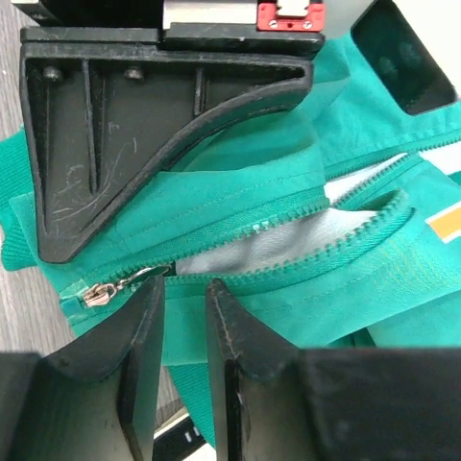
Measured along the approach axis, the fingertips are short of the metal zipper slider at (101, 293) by 7 millimeters.
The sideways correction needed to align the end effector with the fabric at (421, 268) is 85 millimeters to the right.
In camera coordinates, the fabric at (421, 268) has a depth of 148 millimeters.
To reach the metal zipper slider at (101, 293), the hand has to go left.
